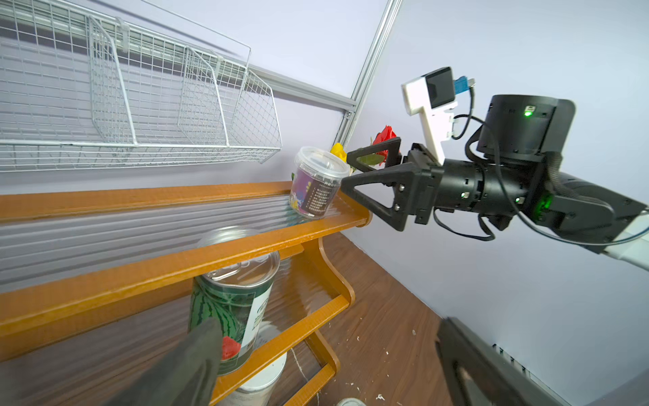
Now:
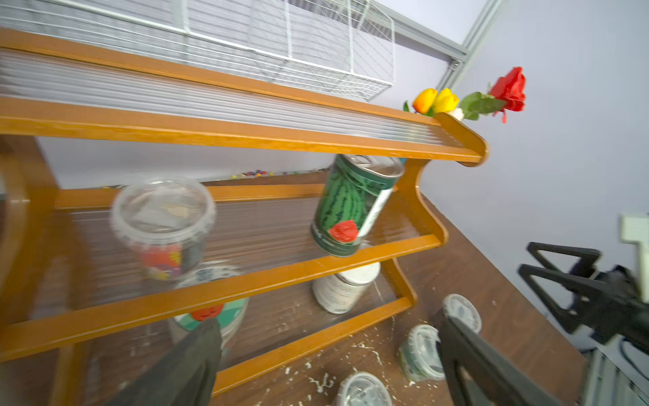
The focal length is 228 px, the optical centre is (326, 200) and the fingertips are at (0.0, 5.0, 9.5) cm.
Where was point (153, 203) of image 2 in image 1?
out of view
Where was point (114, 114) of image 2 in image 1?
out of view
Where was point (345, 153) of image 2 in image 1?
[193, 275]
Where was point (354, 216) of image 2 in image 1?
[228, 332]
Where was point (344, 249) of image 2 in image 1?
[229, 365]
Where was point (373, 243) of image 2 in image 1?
[282, 325]
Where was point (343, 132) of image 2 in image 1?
[199, 240]
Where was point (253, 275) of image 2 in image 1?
out of view
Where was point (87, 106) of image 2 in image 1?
out of view
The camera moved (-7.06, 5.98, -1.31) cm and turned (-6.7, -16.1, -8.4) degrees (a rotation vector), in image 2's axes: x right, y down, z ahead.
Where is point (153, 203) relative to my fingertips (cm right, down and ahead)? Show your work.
Match in image 1: out of view, so can't triangulate
Depth ~ 18.4 cm
Right of the camera = (x - centre x) * depth / focal length = (153 - 326) * 18.4 / 228 = -14.0 cm
Down from the camera = (y - centre y) * depth / focal length = (203 - 200) * 18.4 / 228 = 0.2 cm
Offset = (right, down, depth) - fingertips = (-14.0, 0.2, 18.4) - (0.0, 5.0, 9.5) = (-14.0, -4.8, 8.9) cm
Is that point where the fingertips would close? no
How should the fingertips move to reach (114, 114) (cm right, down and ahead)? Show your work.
Match in image 1: out of view, so can't triangulate
Depth ~ 12.7 cm
Right of the camera ~ -11.9 cm
Down from the camera ~ -4.5 cm
Offset = (right, down, depth) - fingertips = (-11.9, -4.5, 12.7) - (0.0, 5.0, 9.5) = (-11.9, -9.5, 3.2) cm
Is that point where the fingertips would close? no
